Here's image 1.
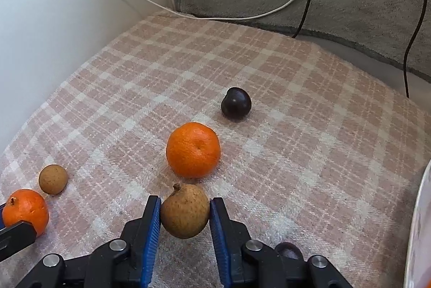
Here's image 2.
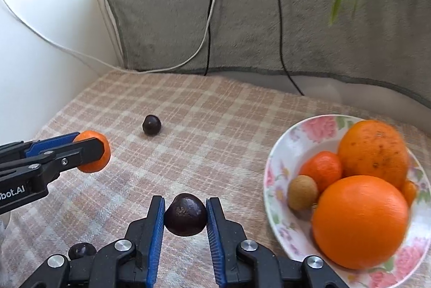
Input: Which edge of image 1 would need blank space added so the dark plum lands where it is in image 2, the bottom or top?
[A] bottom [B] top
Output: [B] top
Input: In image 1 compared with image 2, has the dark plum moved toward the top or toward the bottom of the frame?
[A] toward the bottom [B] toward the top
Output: [B] toward the top
